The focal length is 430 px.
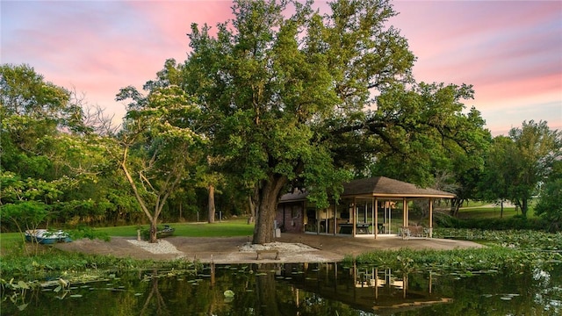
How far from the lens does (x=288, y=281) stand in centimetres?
1305

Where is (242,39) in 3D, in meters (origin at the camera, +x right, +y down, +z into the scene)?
(-1.77, -5.50, 19.94)

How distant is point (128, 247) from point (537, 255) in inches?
751

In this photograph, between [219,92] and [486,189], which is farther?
[486,189]

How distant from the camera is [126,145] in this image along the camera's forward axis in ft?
66.0

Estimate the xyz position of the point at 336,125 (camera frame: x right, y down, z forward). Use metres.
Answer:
(2.97, -1.71, 23.00)

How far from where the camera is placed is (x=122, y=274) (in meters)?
15.0

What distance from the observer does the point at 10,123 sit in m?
17.1

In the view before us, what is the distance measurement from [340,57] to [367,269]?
1050 centimetres

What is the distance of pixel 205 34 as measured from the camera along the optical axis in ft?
69.9

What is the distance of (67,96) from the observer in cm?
1953

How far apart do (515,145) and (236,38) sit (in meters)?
35.9

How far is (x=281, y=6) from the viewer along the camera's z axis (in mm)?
20484

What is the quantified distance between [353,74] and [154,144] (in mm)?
14193

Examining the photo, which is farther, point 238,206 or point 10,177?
point 238,206

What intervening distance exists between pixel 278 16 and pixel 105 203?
11479mm

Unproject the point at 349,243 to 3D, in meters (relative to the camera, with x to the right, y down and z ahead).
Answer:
(3.63, 4.51, 22.72)

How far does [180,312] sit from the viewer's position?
891cm

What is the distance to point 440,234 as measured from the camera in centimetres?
3278

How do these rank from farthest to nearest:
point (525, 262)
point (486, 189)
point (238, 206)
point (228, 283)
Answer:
point (238, 206)
point (486, 189)
point (525, 262)
point (228, 283)

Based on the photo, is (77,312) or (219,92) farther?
(219,92)

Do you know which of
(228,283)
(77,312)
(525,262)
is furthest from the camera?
(525,262)

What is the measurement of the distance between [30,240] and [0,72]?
17.1m
